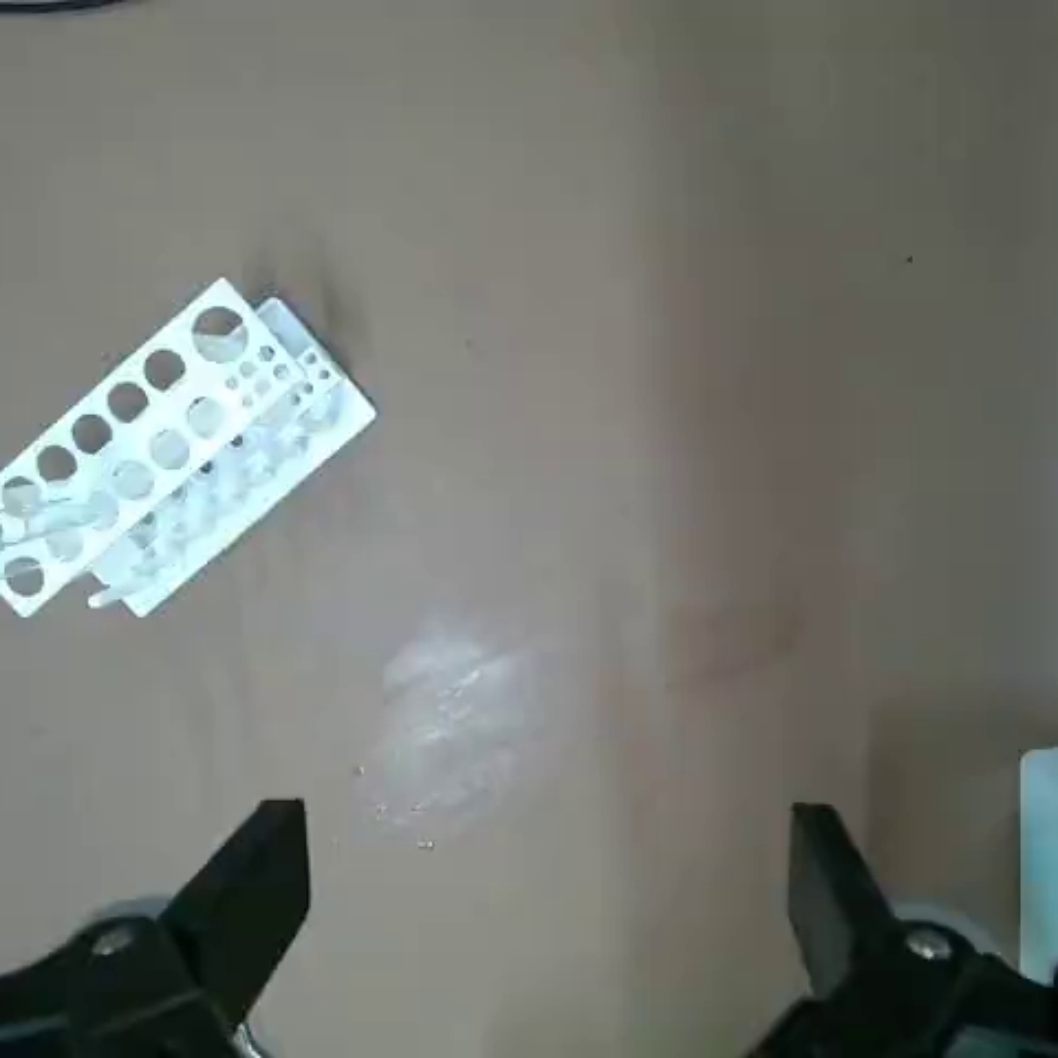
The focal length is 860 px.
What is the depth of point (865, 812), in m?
0.627
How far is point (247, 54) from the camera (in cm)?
53.4
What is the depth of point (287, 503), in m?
0.582
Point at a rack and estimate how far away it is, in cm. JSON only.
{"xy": [155, 472], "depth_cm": 48.2}
